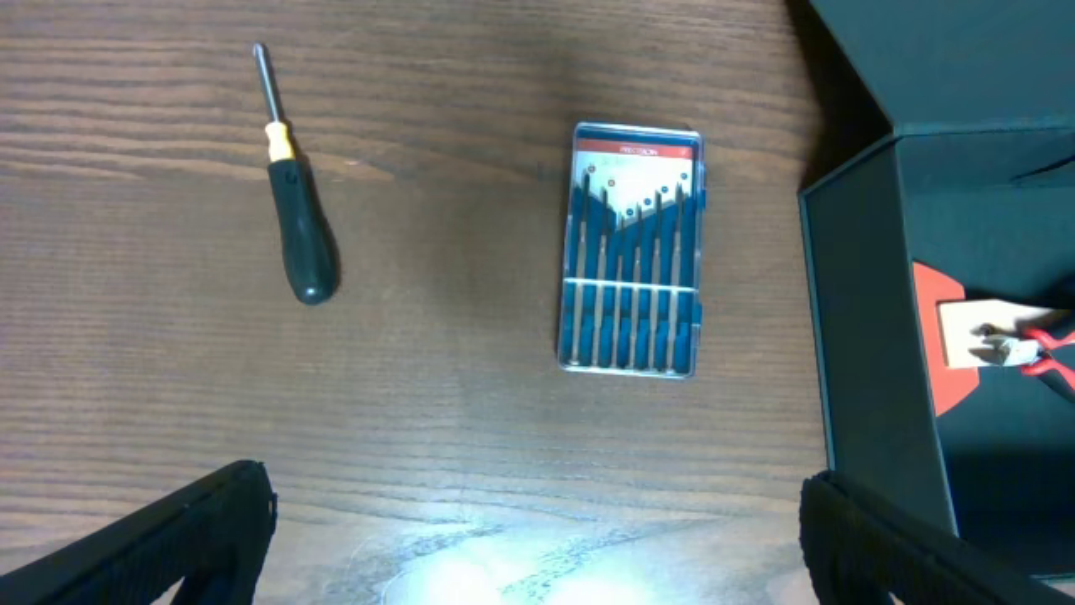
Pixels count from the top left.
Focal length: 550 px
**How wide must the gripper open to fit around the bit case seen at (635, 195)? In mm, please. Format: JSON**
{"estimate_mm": 71}

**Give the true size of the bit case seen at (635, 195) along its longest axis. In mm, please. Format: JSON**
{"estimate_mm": 134}

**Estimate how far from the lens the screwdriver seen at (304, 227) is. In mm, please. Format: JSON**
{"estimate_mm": 275}

